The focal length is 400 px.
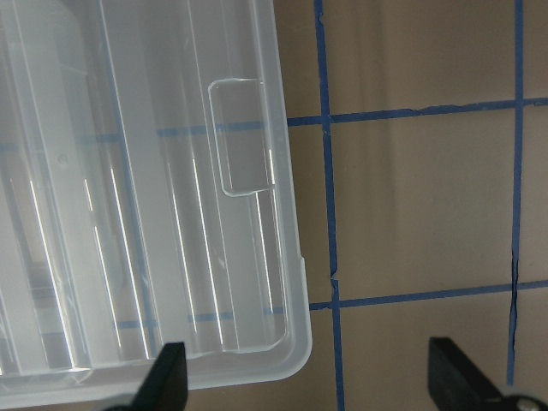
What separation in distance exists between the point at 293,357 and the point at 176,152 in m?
0.28

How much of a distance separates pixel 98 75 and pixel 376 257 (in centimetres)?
40.4

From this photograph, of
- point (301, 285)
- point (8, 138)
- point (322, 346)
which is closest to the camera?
point (301, 285)

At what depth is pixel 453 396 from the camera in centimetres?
12.5

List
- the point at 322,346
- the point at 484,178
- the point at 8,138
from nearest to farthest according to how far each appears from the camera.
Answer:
the point at 8,138, the point at 484,178, the point at 322,346

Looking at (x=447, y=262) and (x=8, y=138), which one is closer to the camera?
(x=8, y=138)

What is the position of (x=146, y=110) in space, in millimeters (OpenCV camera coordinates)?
(-152, -113, 470)

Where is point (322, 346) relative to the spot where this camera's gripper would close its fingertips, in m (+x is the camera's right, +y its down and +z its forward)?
(0.051, 0.133, 0.378)

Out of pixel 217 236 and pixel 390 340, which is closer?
pixel 217 236

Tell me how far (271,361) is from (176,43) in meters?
0.36

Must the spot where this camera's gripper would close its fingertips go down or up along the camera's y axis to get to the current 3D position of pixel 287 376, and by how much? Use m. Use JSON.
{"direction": "down", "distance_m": 0.088}

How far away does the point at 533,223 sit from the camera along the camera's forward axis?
519 mm

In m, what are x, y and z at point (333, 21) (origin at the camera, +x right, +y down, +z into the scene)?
(0.067, -0.212, 0.460)

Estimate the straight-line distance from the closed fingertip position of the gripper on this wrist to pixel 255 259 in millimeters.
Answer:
339

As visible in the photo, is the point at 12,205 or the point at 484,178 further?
the point at 484,178

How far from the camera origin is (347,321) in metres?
0.53

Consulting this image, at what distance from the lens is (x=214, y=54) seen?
46.1cm

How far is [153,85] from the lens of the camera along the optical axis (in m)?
0.47

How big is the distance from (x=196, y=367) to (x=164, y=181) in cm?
22.8

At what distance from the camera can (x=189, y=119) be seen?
0.47 meters

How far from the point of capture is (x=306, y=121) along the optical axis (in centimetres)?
48.0

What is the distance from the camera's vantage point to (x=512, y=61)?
477 mm

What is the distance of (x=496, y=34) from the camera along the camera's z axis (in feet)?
1.54

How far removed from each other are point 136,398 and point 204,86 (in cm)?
40.8

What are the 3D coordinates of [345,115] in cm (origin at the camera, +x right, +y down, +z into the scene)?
(8.4, -10.9, 48.1)

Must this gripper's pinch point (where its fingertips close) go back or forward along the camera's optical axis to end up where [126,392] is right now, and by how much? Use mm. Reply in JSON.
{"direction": "forward", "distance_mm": 195}

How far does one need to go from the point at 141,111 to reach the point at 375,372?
1.503 feet
